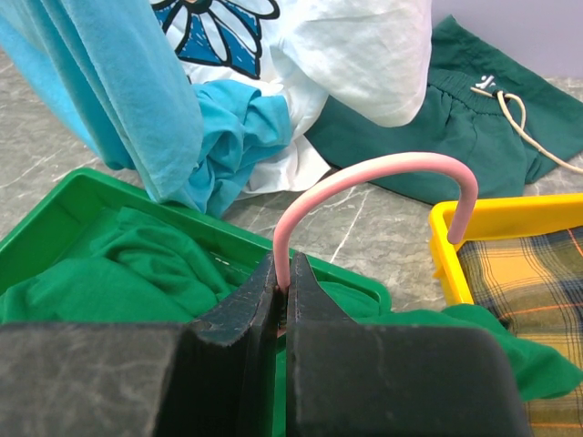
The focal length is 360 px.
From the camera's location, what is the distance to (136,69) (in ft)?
0.650

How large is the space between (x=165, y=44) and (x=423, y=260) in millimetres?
331

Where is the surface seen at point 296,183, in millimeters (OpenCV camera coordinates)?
(-3, -41, 440)

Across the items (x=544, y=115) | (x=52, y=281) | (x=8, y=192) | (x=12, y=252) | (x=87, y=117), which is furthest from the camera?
(x=544, y=115)

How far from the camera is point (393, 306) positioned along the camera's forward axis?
0.379 m

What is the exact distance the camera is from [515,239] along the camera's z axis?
371mm

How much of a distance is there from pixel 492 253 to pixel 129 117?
34.9 cm

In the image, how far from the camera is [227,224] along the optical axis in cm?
36.1

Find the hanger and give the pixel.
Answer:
[364,174]

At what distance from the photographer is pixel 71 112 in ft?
1.259

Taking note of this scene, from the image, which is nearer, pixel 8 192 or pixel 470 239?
pixel 470 239

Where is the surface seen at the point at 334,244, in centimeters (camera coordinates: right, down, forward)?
(4.2, 3.3, 41.9)

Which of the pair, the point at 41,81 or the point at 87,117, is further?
the point at 41,81

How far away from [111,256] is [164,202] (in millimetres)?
73

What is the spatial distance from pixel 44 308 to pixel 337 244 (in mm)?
293

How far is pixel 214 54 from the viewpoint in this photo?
0.483 metres

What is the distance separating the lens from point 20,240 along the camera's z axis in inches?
14.15

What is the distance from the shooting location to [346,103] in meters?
0.363
